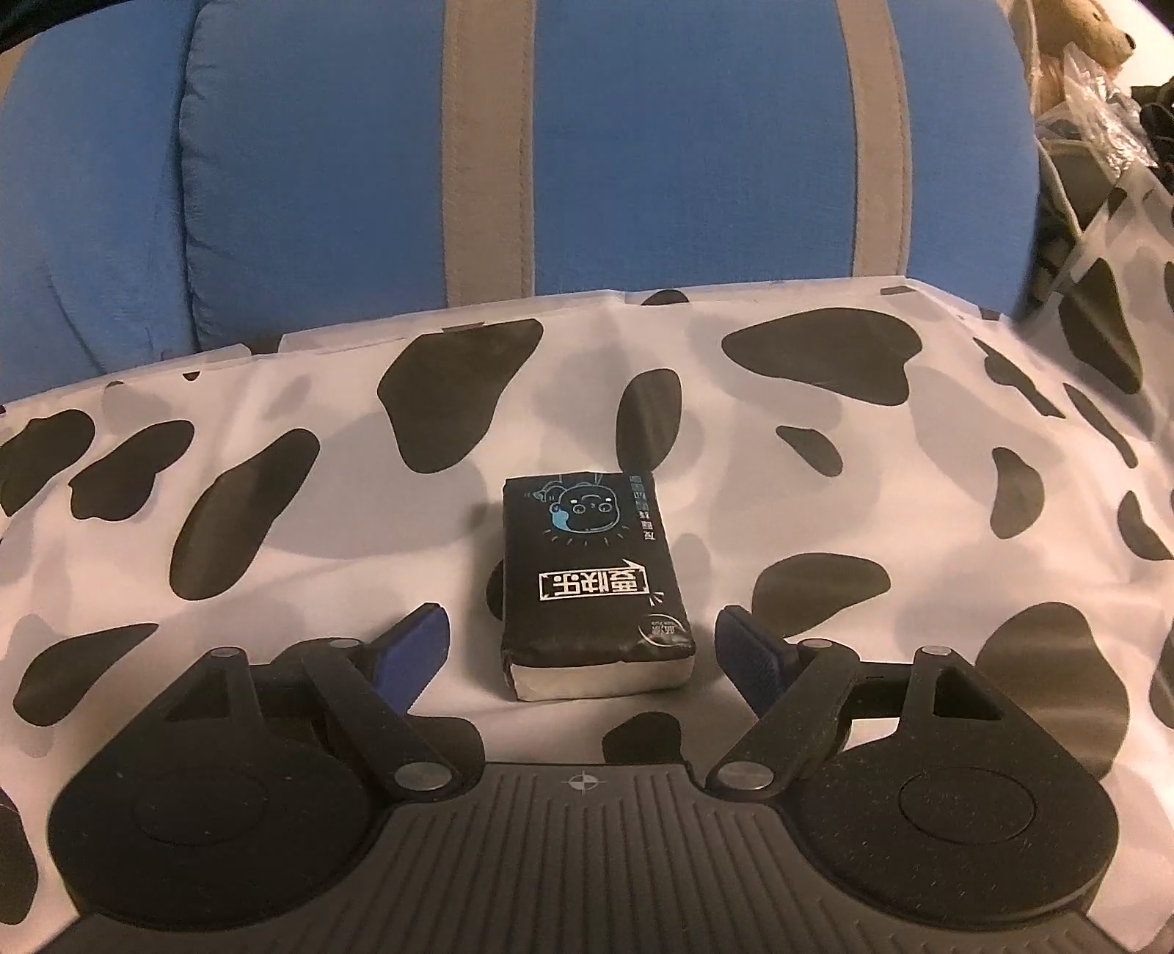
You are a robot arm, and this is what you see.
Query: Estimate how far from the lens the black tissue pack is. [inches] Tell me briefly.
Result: Approximately 5.8 inches.
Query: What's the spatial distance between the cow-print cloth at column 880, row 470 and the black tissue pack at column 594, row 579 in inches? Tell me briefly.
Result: ~4.9 inches
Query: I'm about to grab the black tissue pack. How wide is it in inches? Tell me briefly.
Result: Maybe 1.9 inches.
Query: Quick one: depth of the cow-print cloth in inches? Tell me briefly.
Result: Approximately 7.4 inches.
